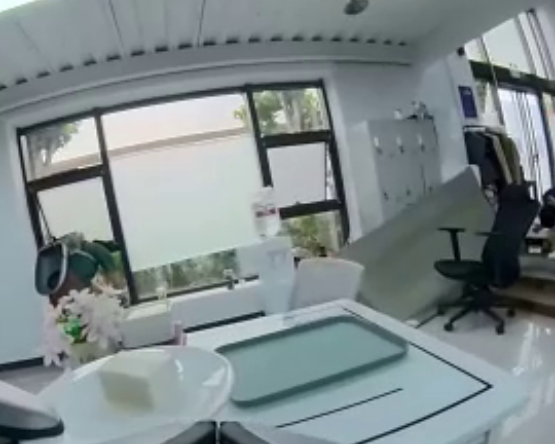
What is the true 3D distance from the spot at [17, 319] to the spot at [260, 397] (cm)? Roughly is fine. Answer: 348 cm
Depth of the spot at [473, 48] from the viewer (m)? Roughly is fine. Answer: 4.69 m
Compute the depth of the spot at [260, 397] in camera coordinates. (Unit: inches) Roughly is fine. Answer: 17 in
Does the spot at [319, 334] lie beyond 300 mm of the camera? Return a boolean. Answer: True
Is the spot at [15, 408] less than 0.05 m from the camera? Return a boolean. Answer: False
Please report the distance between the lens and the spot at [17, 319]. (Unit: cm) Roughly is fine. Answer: 248 cm
